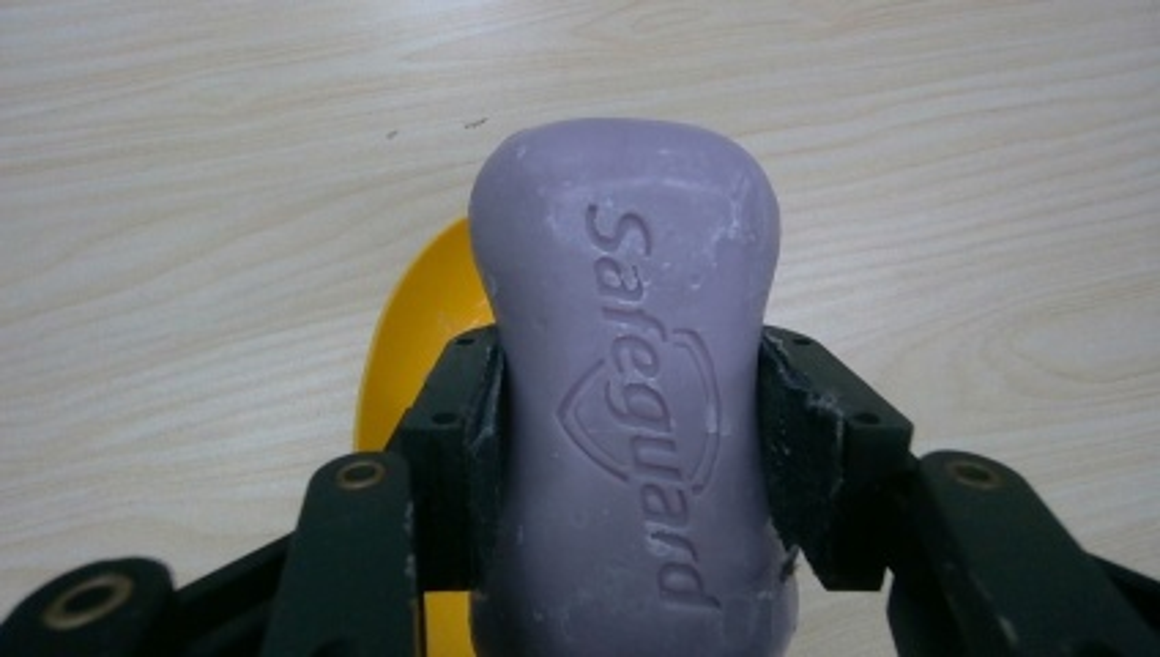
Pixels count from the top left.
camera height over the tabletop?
20.4 cm

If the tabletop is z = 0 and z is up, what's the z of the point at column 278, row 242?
0.0 cm

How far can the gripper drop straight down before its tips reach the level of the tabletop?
9.4 cm

